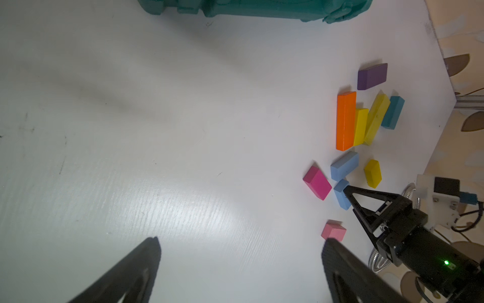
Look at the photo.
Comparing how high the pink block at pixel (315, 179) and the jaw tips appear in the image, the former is higher.
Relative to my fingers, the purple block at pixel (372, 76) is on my right.
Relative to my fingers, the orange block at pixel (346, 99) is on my right.
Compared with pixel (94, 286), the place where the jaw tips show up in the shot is higher.
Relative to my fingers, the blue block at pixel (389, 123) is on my right.
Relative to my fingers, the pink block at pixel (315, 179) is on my right.
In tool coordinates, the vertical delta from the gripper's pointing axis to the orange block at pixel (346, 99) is 3.6 cm up.
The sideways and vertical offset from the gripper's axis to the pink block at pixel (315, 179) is 12.0 cm right and 7.5 cm down.
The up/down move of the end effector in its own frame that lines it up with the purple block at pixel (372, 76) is 6.5 cm up.
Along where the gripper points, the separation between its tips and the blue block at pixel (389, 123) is 27.1 cm.
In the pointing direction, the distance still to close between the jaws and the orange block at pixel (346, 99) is 20.8 cm.
